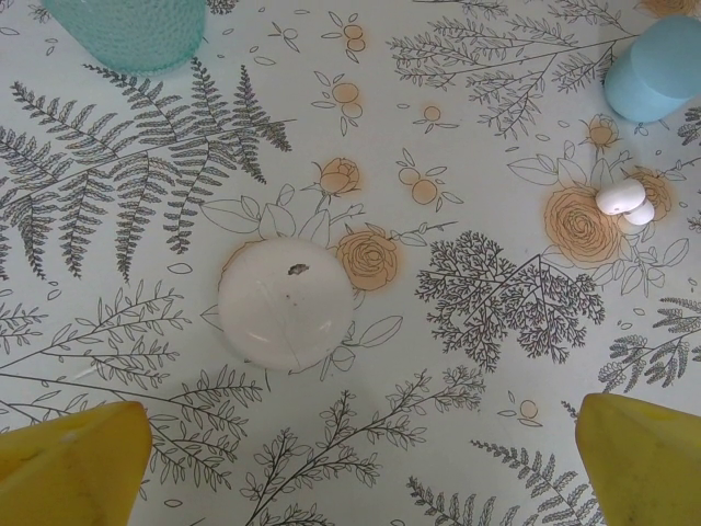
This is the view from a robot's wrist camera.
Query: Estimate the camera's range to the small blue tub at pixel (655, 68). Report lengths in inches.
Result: About 8.0 inches
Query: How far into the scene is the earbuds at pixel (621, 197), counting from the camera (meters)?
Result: About 0.193 meters
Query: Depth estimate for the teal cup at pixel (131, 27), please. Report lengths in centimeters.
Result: About 16.0 centimeters
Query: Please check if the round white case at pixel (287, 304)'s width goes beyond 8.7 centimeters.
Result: No
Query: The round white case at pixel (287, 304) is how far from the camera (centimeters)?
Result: About 15.1 centimeters
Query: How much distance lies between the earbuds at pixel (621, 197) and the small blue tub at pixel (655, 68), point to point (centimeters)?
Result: About 6.8 centimeters
